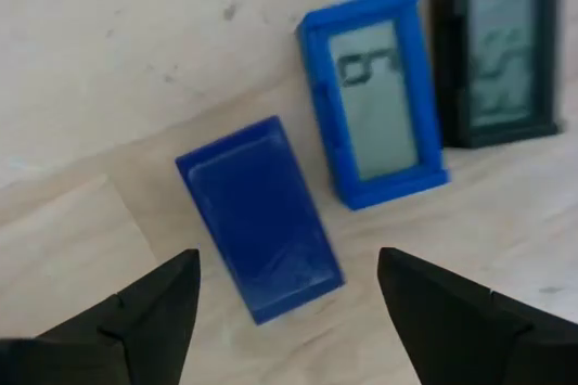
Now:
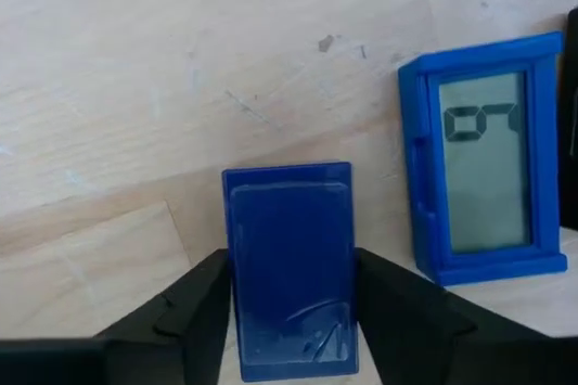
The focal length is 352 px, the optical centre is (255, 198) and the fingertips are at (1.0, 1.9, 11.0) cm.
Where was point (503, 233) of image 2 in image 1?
[399, 158]
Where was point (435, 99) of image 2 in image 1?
[326, 49]
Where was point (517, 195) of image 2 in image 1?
[405, 125]
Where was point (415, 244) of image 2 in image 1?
[333, 178]
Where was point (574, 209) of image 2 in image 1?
[450, 132]
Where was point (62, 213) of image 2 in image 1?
[9, 198]
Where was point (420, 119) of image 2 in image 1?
[317, 69]
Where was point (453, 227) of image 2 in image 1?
[359, 158]
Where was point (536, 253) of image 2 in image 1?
[426, 171]
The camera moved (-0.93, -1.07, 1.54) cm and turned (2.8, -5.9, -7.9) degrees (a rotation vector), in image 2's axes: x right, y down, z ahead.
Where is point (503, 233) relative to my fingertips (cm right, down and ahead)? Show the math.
Same point in image 1: (399, 158)
Lens distortion: small
Without the rotation = (399, 158) rotated by (-2.8, 5.9, 7.9) degrees = (446, 197)
Disparity in x = 446 − 503 = -57 px
Pixels from centre = 446 − 255 = 191 px
Depth = (focal length × move right − pixels from centre × move ahead) ÷ disparity = (352 × (-0.93) − 191 × 1.54) ÷ (-57) = (-327.36 − 294.14) ÷ (-57) = -621.5 ÷ (-57) = 10.9 cm
Right of the camera = (x − centre x) × depth ÷ focal length = (503 − 255) × 10.9 ÷ 352 = 7.7 cm
Down from the camera = (y − centre y) × depth ÷ focal length = (233 − 198) × 10.9 ÷ 352 = 1.1 cm
Offset = (right, down, depth) − fingertips = (7.7, 1.1, 10.9) − (1.0, 1.9, 11.0) = (6.7, -0.8, -0.1) cm
Would closing now pinch that exact spot? no
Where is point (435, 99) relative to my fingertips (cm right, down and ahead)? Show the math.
Same point in image 1: (326, 49)
Lens distortion: small
Without the rotation = (326, 49) rotated by (-2.8, 5.9, 7.9) degrees = (382, 79)
Disparity in x = 382 − 435 = -53 px
Pixels from centre = 382 − 255 = 127 px
Depth = (focal length × move right − pixels from centre × move ahead) ÷ disparity = (352 × (-0.93) − 127 × 1.54) ÷ (-53) = (-327.36 − 195.58) ÷ (-53) = -522.94 ÷ (-53) = 9.9 cm
Right of the camera = (x − centre x) × depth ÷ focal length = (435 − 255) × 9.9 ÷ 352 = 5.1 cm
Down from the camera = (y − centre y) × depth ÷ focal length = (99 − 198) × 9.9 ÷ 352 = -2.8 cm
Offset = (right, down, depth) − fingertips = (5.1, -2.8, 9.9) − (1.0, 1.9, 11.0) = (4.1, -4.7, -1.1) cm
Would closing now pinch that exact spot? no
